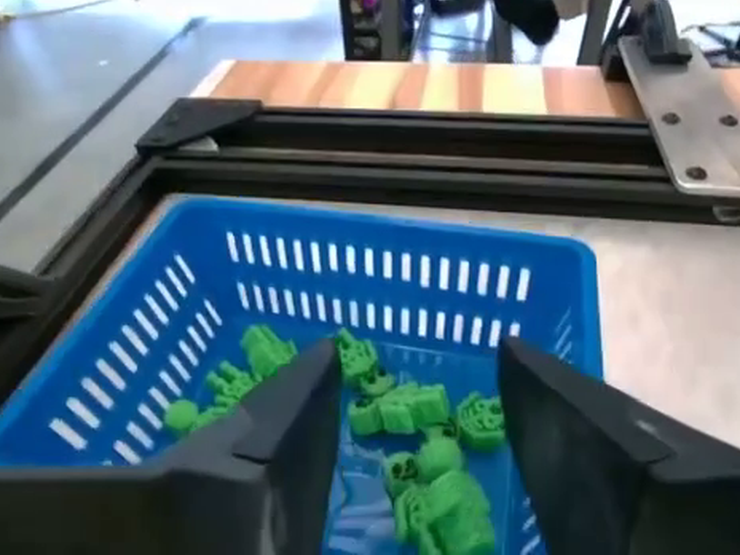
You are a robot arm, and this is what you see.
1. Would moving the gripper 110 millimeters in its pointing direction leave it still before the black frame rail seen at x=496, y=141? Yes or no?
yes
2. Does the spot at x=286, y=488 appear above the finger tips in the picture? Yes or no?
No.
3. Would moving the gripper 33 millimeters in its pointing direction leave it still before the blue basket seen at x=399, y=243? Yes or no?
yes
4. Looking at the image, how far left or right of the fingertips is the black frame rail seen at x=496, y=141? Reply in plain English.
Centering the tool tip on the black frame rail seen at x=496, y=141 calls for a sideways translation of 66 millimeters to the right.
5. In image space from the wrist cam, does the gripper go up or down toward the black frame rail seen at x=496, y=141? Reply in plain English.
Pointing the TCP at the black frame rail seen at x=496, y=141 means moving it in the image up.
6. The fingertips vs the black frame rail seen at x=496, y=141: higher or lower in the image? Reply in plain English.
The fingertips are lower in the image.
